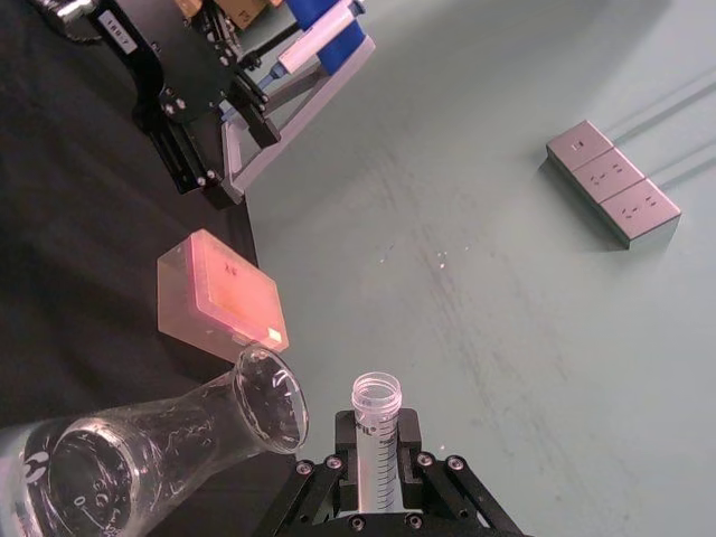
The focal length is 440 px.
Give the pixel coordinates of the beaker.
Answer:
(168,442)

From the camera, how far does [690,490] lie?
0.565 meters

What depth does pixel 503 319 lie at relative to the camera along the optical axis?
2.522 ft

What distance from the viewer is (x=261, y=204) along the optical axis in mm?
1175

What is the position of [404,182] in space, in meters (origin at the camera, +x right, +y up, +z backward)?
(0.107, 0.194, -0.989)

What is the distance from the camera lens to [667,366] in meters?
0.636

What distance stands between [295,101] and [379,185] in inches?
16.86

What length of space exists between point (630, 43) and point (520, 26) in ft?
0.822

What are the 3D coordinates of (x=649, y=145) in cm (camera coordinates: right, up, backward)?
(52.6, 22.2, -78.4)

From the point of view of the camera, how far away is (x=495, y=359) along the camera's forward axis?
2.450 ft

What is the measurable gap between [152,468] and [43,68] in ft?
1.278

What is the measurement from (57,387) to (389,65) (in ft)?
3.735

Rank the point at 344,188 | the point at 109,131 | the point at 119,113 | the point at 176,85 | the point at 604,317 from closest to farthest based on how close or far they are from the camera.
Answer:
the point at 176,85, the point at 109,131, the point at 119,113, the point at 604,317, the point at 344,188

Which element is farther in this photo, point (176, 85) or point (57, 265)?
point (57, 265)

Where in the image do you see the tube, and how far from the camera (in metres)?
(373, 434), 0.150 metres

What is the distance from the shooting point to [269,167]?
122.2 centimetres

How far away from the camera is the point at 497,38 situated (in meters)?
1.048

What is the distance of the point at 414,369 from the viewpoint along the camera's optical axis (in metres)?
0.801

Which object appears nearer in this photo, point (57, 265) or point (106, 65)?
point (57, 265)
